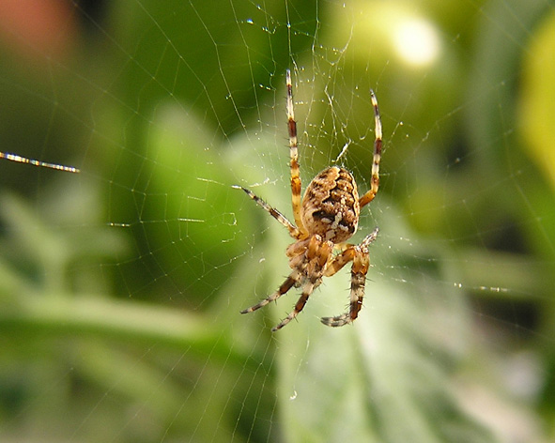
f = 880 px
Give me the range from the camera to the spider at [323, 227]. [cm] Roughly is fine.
10 centimeters
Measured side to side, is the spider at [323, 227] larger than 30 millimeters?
no
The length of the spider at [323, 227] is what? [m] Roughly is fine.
0.03 meters
